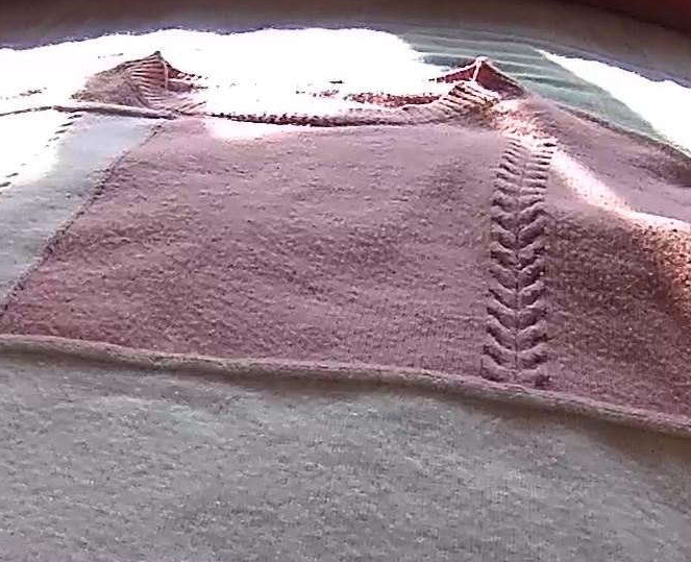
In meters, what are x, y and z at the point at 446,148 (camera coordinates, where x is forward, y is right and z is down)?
(0.351, 0.046, -0.061)

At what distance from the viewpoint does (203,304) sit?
0.833 feet

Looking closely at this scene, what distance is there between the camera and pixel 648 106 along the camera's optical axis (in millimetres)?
482

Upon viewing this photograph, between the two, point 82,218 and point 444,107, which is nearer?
point 82,218

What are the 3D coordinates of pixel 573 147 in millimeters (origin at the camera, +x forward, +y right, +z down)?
(373, 113, -69)

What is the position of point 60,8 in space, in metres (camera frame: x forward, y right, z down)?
(0.676, -0.256, -0.270)

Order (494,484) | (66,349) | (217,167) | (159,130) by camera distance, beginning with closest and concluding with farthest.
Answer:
(494,484) → (66,349) → (217,167) → (159,130)

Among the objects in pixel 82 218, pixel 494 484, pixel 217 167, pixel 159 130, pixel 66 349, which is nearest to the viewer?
pixel 494 484

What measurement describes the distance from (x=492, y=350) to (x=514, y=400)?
0.072 feet

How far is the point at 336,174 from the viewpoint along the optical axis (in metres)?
0.33

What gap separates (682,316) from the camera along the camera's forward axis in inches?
9.72

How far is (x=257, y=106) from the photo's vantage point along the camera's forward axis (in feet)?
1.34

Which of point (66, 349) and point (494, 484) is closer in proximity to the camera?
point (494, 484)

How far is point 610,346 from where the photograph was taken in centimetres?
23.9

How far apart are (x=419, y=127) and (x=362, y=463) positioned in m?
0.22

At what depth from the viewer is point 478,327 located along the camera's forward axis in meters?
0.24

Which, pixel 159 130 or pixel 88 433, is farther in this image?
pixel 159 130

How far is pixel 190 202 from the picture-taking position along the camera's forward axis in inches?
12.15

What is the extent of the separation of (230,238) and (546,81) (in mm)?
292

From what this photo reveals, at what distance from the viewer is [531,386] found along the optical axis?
0.727 ft

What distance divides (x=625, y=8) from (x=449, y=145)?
45.9cm

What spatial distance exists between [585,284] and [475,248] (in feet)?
0.14

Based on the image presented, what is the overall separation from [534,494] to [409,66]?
0.37m
